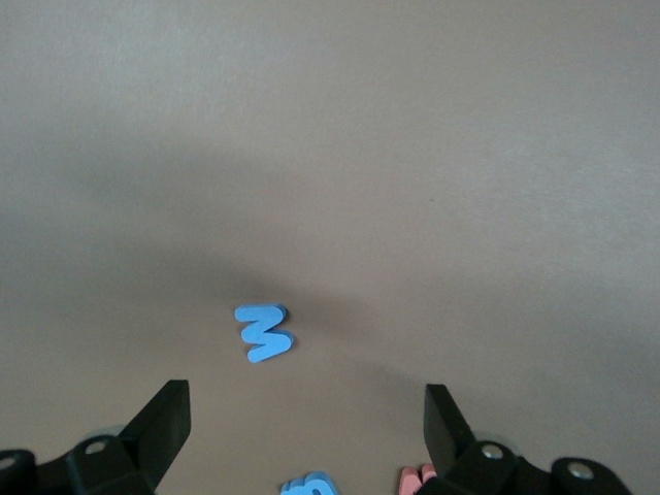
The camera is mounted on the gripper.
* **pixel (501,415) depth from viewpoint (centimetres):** 26.5
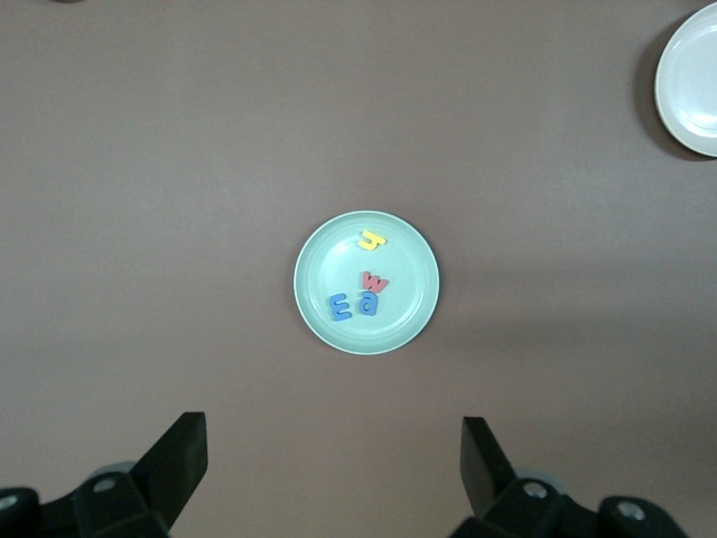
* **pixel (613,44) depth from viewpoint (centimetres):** 58.6
